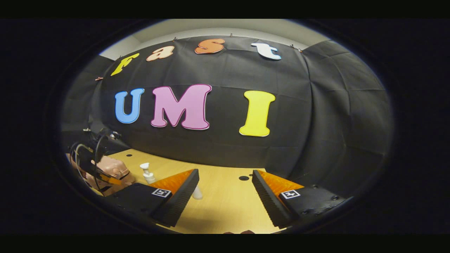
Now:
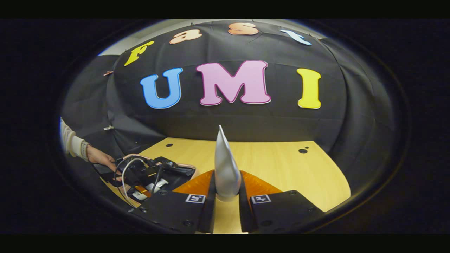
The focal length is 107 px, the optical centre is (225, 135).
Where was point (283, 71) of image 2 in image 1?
[228, 94]
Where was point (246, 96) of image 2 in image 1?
[186, 122]
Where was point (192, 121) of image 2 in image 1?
[146, 139]
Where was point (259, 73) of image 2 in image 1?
[201, 98]
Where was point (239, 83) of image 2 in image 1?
[181, 109]
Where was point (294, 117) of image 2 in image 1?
[236, 145]
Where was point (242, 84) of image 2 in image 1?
[184, 109]
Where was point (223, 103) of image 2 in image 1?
[167, 126]
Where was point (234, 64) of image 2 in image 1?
[182, 88]
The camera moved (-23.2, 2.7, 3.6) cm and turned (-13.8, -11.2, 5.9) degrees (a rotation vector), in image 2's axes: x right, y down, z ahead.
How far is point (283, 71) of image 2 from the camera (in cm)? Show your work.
In image 1: (228, 94)
Lens distortion: too large to triangulate
Depth by eye ≈ 39.2 cm
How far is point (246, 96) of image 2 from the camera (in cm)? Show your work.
In image 1: (186, 122)
Lens distortion: too large to triangulate
Depth by eye ≈ 51.7 cm
